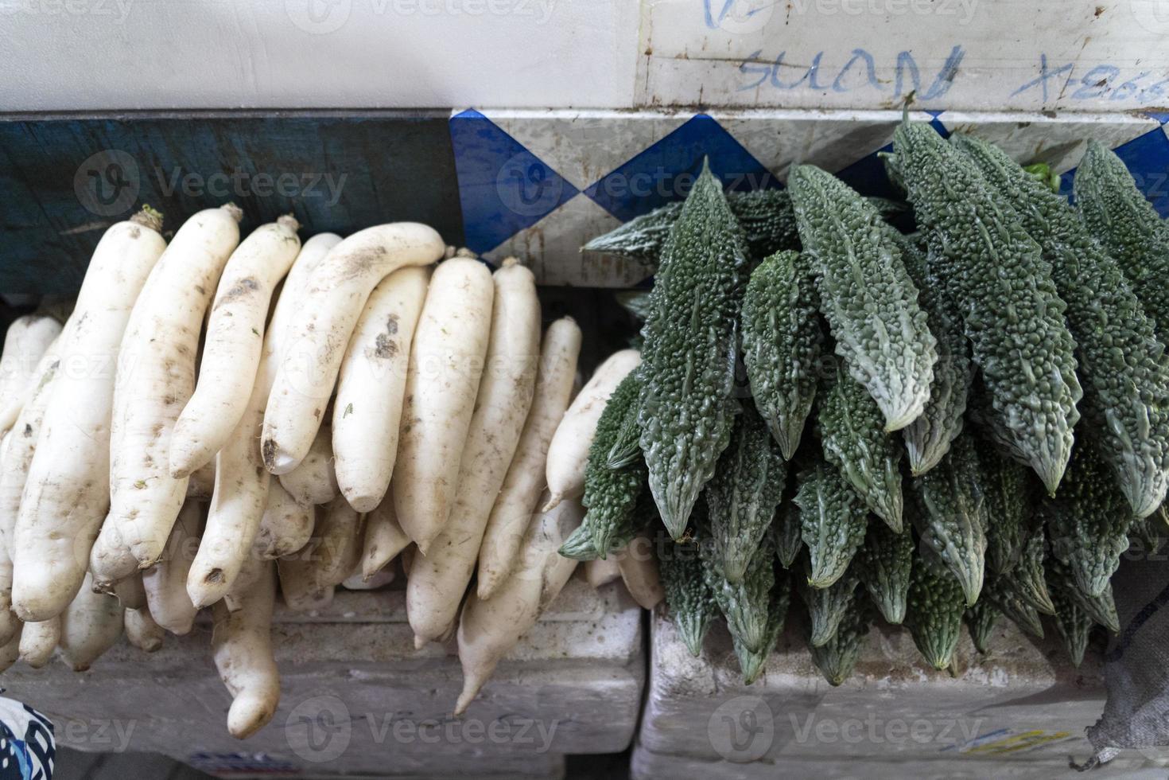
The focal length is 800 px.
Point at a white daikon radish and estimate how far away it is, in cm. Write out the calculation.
Location: (79, 426)
Edge pixels: (34, 618), (136, 216)
Apparent size = √((136 − 34)² + (618 − 216)²) = 415 px
Physical size ≈ 26.3 cm
Depth = focal length × physical size ÷ apparent size = 800 × 26.3 ÷ 415 = 50.7 cm
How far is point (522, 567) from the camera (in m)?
0.557
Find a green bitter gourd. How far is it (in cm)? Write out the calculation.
Location: (690, 351)
Edge pixels: (672, 533), (708, 165)
Apparent size = √((708 − 672)² + (533 − 165)²) = 370 px
Physical size ≈ 22.7 cm
Depth = focal length × physical size ÷ apparent size = 800 × 22.7 ÷ 370 = 49.1 cm
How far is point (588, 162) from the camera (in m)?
0.626
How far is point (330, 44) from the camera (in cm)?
56.6
